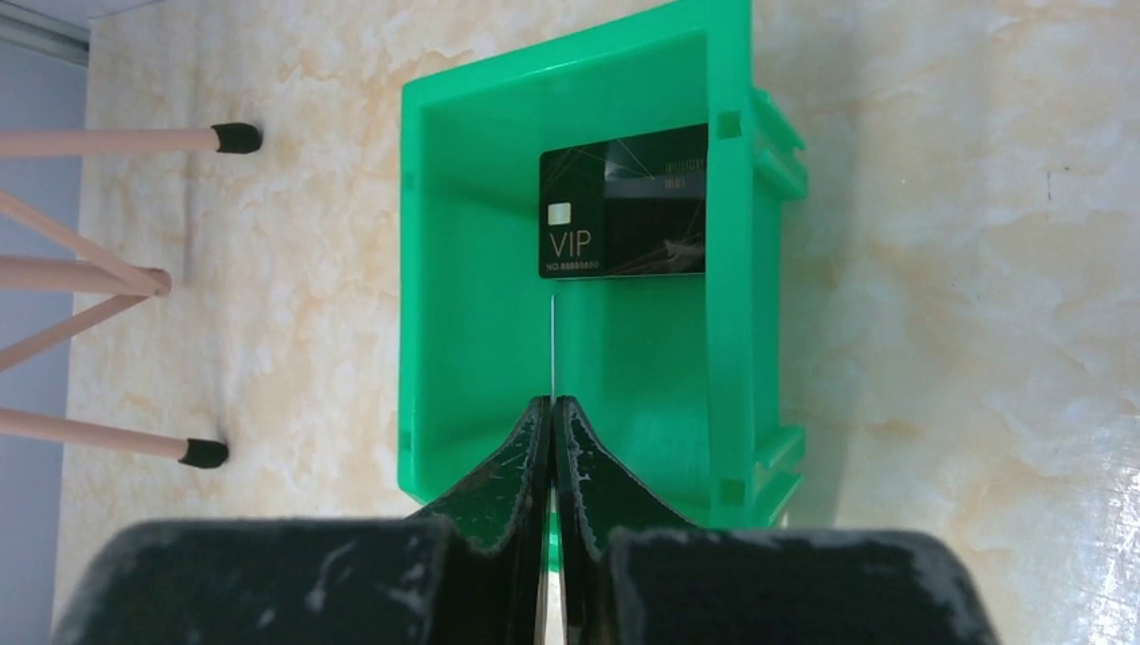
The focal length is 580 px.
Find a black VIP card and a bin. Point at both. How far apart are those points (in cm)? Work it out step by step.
Black VIP card: pixel (623, 202), depth ≈ 22.2 cm
Bin: pixel (432, 269), depth ≈ 19.9 cm
Offset in the image plane ≈ 7.3 cm
Depth offset = 22.2 - 19.9 = 2.3 cm
Distance = √(offset in the image plane² + depth offset²) = √(7.3² + 2.3²) = 7.7 cm
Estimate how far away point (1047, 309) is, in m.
0.170
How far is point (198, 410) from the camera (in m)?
0.429
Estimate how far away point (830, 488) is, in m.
0.201
